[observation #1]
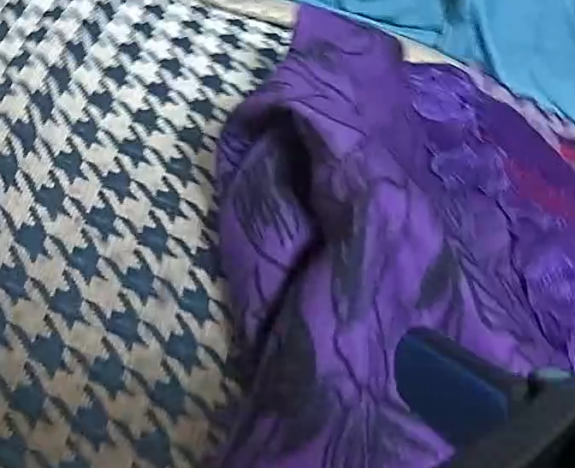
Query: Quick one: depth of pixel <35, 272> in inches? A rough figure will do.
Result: Around 10 inches
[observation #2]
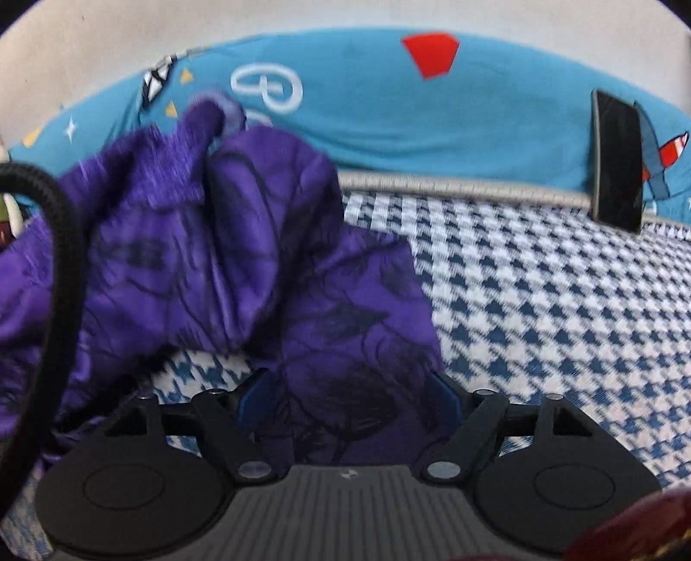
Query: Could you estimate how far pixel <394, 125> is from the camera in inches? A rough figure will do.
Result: Around 11 inches
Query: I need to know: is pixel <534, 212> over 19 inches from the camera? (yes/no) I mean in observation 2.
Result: No
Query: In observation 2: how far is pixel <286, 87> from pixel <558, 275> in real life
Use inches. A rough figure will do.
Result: Around 12 inches
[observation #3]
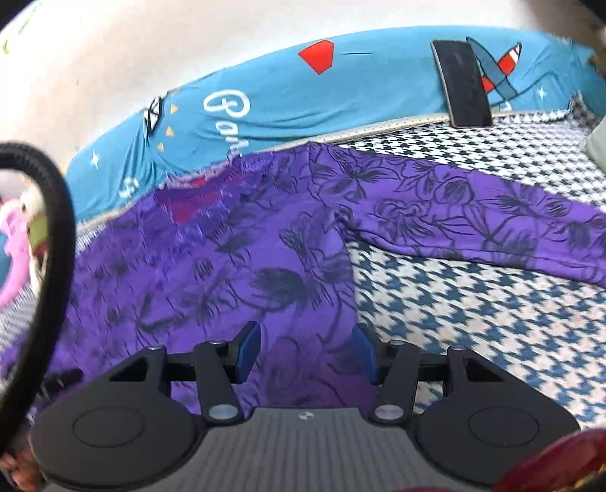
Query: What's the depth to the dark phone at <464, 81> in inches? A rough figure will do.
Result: Around 13 inches
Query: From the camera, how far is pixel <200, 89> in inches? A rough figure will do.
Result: Around 16 inches
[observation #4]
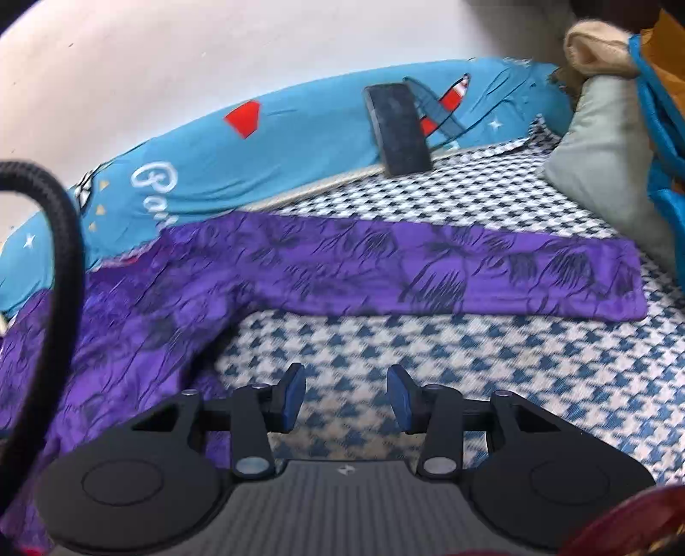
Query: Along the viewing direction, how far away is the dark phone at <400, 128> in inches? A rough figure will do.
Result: Around 17 inches
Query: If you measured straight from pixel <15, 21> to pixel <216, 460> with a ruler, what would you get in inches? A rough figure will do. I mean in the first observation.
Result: Around 10 inches
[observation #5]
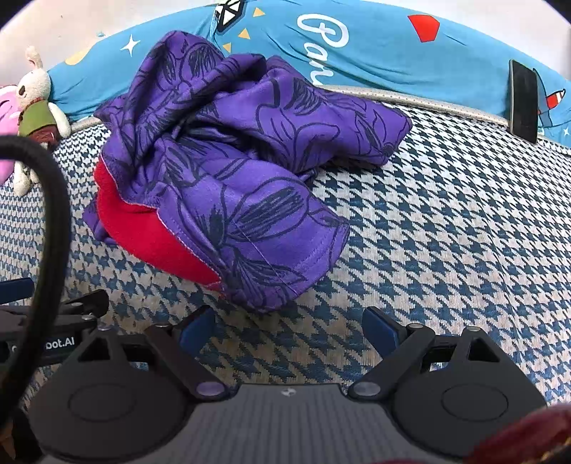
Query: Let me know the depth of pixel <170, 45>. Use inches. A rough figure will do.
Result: Around 6 inches
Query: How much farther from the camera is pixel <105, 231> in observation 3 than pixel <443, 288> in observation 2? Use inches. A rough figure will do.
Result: 9 inches
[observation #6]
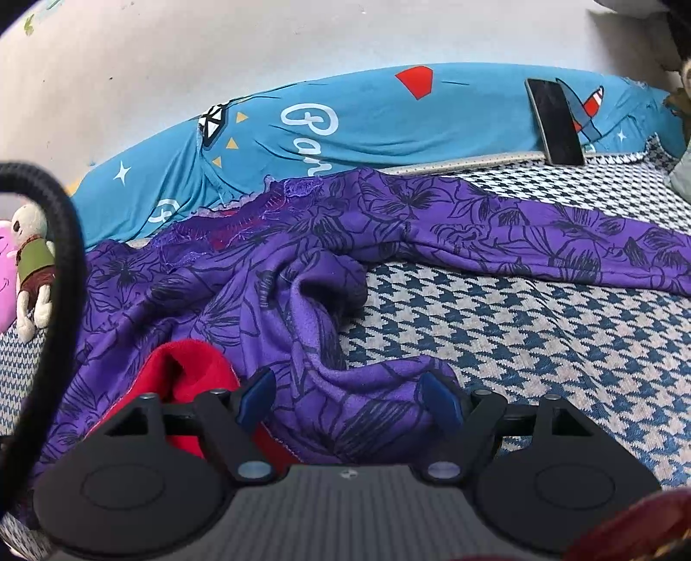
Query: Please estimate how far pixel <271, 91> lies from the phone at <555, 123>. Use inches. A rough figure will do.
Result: Around 18 inches
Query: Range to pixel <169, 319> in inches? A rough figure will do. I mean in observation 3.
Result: Around 11 inches
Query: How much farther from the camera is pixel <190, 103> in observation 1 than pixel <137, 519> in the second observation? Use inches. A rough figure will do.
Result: 11 inches
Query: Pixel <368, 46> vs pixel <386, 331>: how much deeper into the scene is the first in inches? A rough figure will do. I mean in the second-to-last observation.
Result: Around 8 inches
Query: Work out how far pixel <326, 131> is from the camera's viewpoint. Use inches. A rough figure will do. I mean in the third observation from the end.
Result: Around 17 inches
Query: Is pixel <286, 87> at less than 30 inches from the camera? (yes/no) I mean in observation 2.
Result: Yes
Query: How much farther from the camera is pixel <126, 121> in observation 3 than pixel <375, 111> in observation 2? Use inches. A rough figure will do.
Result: 7 inches
